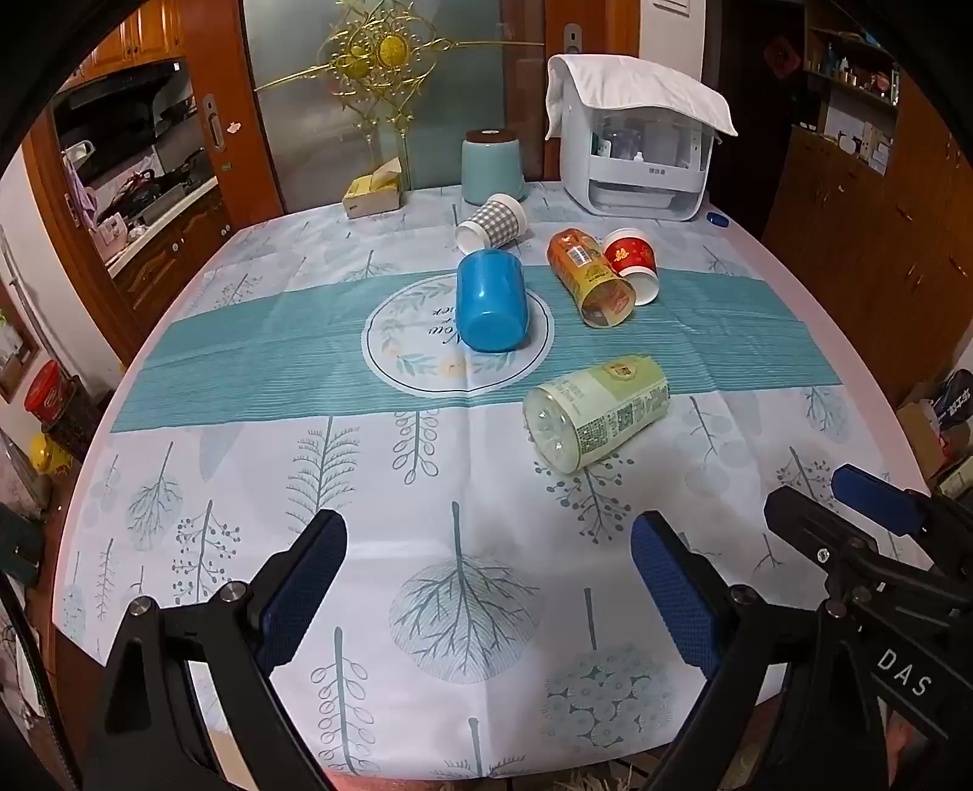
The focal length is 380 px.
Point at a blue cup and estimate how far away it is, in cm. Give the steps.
Pixel: (491, 297)
Edges: (456, 300), (526, 300)
Size in the image = 526 − 456 = 70 px
Physical size ≈ 6.5 cm
Depth = focal length × physical size ÷ size in the image = 380 × 6.5 ÷ 70 = 35.3 cm
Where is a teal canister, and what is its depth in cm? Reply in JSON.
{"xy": [491, 168], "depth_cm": 53.2}
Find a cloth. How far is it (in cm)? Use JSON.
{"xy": [491, 627], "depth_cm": 21.0}
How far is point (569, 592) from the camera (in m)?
0.222
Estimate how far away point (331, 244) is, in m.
0.539
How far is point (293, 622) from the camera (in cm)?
7.3
